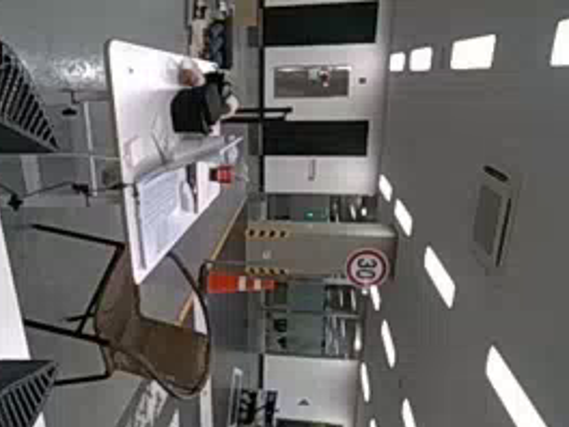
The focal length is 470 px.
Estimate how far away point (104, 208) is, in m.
2.688
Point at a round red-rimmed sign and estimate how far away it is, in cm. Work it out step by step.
Pixel: (367, 262)
Edges: (348, 268), (389, 268)
Apparent size = 389 − 348 = 41 px
Actual size ≈ 43.4 cm
Depth = focal length × actual size ÷ apparent size = 470 × 43.4 ÷ 41 = 497.5 cm
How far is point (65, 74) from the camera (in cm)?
225.3
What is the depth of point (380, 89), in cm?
911.7
